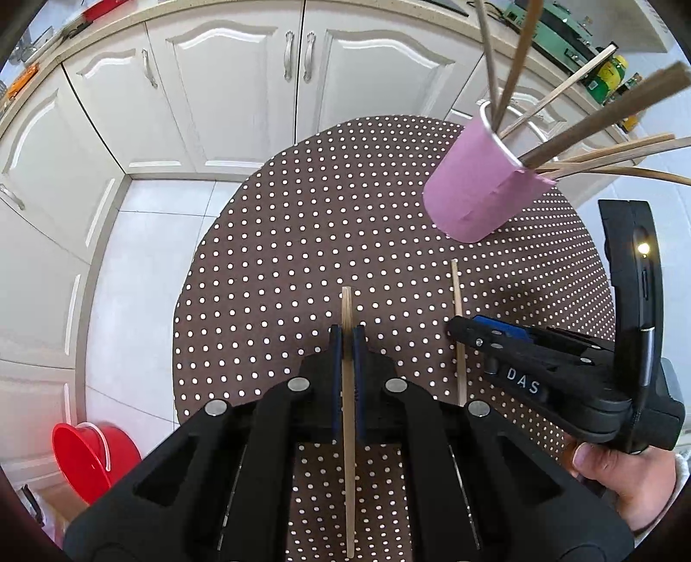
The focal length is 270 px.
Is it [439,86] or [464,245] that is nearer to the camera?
[464,245]

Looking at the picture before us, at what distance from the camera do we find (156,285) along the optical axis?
79.6cm

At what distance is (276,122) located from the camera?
67.0 cm

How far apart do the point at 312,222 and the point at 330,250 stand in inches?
1.09

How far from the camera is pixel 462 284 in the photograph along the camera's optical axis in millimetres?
218

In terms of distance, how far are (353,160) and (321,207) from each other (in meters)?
0.063

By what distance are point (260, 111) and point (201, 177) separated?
1.572 ft

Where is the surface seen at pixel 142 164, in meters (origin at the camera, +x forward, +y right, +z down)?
(0.784, -0.834, -0.419)

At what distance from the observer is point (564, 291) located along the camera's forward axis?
241mm

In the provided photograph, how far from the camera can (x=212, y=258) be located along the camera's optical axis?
7.42 inches

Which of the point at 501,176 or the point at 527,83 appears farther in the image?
the point at 527,83

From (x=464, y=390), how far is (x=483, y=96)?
67.4 cm

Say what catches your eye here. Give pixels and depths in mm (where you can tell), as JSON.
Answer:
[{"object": "bamboo chopstick", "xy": [348, 389], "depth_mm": 123}, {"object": "pink cup", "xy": [480, 186], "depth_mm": 169}, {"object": "round dotted table", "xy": [302, 216], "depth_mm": 213}, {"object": "red bucket", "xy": [93, 454]}]

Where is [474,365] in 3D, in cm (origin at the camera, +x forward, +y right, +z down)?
(19.5, 10.7, 8.2)

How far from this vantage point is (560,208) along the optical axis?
0.289 metres

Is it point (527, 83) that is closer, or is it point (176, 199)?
point (527, 83)

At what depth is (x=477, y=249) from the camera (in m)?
0.233

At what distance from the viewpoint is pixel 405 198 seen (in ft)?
0.773
